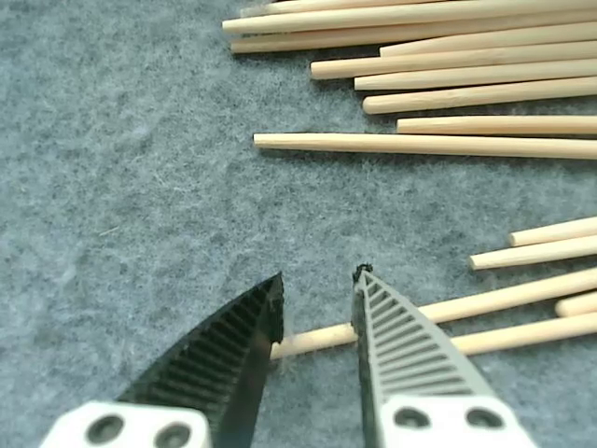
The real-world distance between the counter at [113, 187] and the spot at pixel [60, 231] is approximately 0.023 meters.
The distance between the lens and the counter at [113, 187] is 0.141 meters.
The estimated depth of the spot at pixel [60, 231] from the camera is 0.141 meters.
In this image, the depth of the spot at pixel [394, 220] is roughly 0.133 meters.
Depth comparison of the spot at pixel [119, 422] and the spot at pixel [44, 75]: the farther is the spot at pixel [44, 75].
